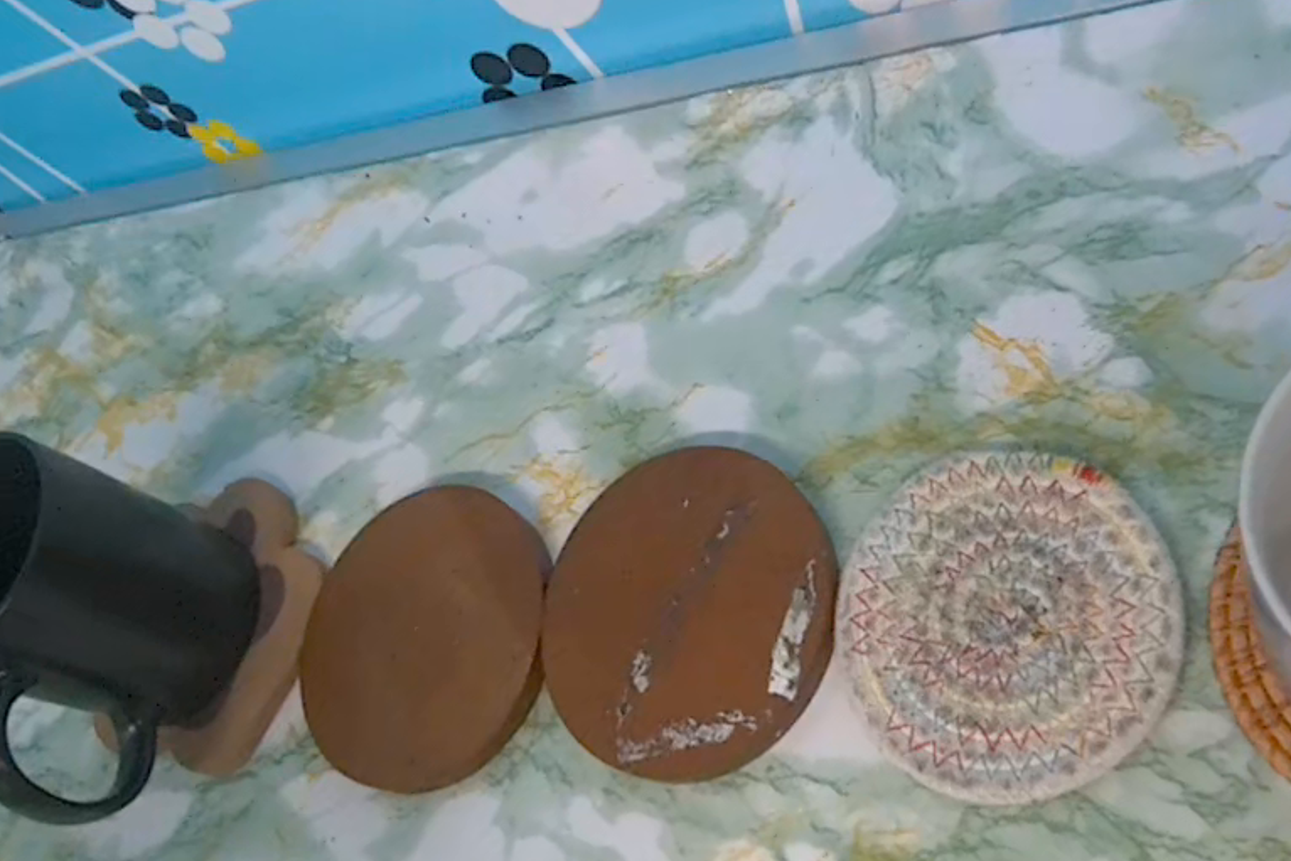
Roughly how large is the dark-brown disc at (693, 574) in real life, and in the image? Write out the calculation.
Physical size ≈ 10.8 cm
Opposite edges: (675, 780), (705, 446)
Size in pixels = √((705 − 675)² + (780 − 446)²) = 335 px
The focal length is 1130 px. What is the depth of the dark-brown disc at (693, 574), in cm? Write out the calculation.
Depth = focal length × physical size / size in pixels = 1130 × 10.8 / 335 = 36.4 cm
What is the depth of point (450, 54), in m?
0.55
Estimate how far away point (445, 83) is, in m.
0.56
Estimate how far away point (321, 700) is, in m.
0.43
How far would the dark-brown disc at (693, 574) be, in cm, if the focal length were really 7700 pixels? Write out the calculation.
Depth = focal length × physical size / size in pixels = 7700 × 10.8 / 335 = 248.2 cm
